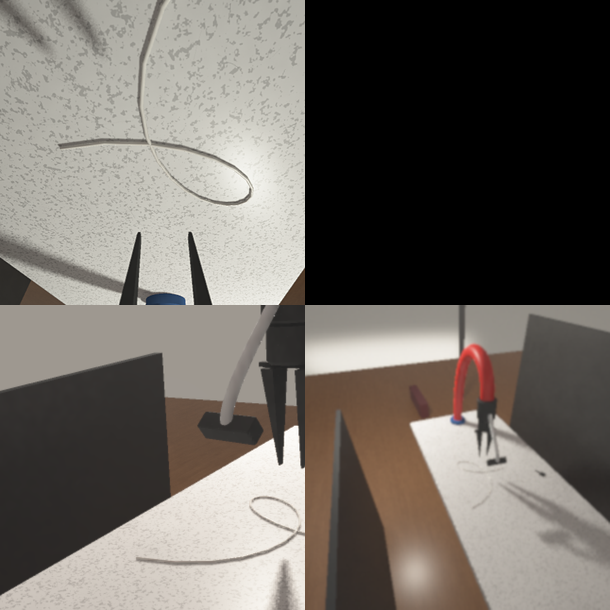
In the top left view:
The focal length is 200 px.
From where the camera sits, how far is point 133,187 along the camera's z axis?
0.732 feet

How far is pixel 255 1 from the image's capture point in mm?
116

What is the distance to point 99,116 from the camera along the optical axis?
0.557 ft

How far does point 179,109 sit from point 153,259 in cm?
27.1

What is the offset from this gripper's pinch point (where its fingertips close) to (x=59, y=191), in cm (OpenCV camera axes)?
(-11.3, -0.8, 10.6)

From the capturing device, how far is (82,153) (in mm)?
196

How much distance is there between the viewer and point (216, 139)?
178 mm

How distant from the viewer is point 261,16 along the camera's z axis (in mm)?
120

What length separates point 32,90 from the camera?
0.158m

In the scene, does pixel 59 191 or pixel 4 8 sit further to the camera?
pixel 59 191

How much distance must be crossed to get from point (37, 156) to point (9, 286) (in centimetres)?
58.5

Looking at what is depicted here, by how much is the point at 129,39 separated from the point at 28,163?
157 millimetres

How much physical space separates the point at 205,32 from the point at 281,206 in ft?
0.703

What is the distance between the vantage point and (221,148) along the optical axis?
0.605ft

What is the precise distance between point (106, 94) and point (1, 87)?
0.079 meters

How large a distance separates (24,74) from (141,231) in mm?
224

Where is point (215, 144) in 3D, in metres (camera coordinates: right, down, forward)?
(0.058, -0.007, 0.182)

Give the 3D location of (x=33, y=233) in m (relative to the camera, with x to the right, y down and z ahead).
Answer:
(-0.166, 0.113, 0.291)

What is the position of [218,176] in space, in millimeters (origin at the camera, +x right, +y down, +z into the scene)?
(69, 25, 206)

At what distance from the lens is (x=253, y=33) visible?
126mm

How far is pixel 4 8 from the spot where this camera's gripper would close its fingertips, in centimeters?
17.0
